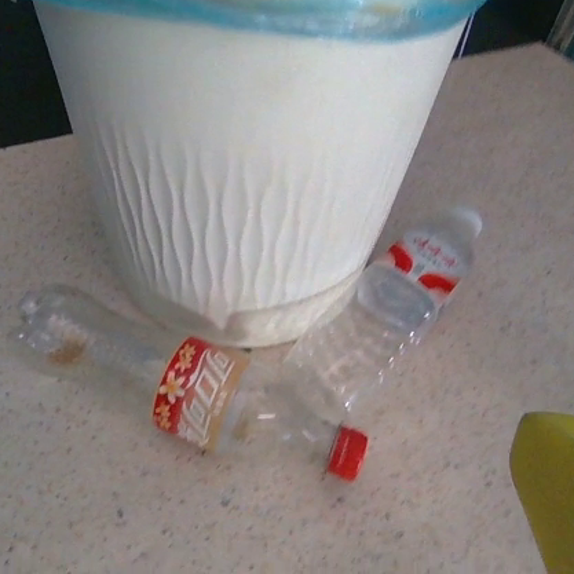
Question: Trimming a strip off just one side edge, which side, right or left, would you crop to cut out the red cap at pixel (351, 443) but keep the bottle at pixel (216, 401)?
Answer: Right.

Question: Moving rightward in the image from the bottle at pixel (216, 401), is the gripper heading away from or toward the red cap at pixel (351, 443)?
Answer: Toward.

